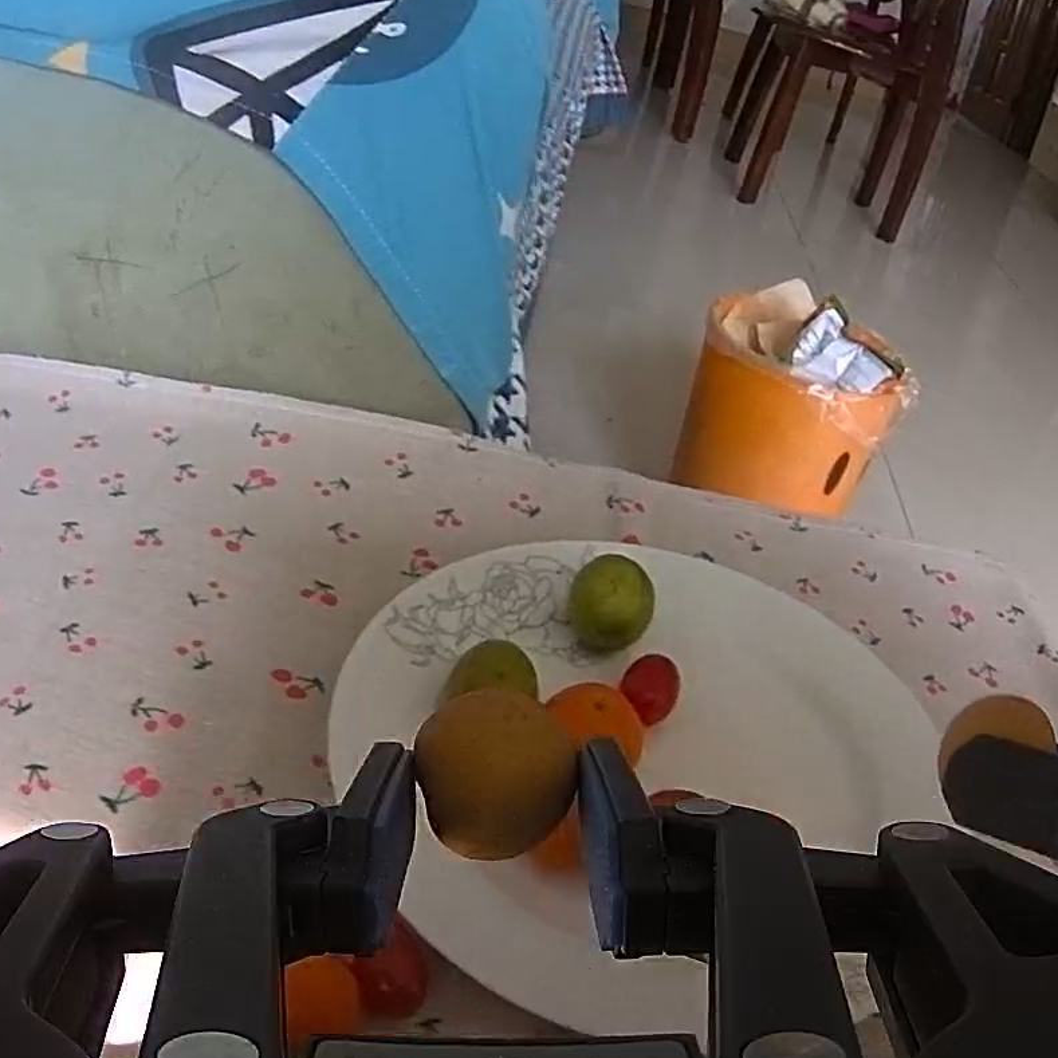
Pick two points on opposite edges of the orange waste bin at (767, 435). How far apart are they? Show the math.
Actual span ≈ 17.7 cm
Edges: (693, 384), (889, 434)
Span in pixels = √((889 - 693)² + (434 - 384)²) = 202 px
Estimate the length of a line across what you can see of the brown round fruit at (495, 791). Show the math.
Actual span ≈ 2.4 cm
Edges: (495, 688), (495, 860)
Span in pixels = 860 - 688 = 172 px
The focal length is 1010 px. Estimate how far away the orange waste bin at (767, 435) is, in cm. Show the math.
Distance from the camera = focal length × actual span / span in pixels = 1010 × 17.7 / 202 = 88.5 cm
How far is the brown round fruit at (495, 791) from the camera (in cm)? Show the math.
Distance from the camera = focal length × actual span / span in pixels = 1010 × 2.4 / 172 = 14.1 cm
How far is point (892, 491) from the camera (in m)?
1.160
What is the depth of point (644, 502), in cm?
42.7
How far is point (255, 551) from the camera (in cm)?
35.7
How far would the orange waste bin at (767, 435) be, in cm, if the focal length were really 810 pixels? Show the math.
Distance from the camera = focal length × actual span / span in pixels = 810 × 17.7 / 202 = 71.0 cm
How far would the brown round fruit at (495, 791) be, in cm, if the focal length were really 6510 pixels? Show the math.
Distance from the camera = focal length × actual span / span in pixels = 6510 × 2.4 / 172 = 90.8 cm
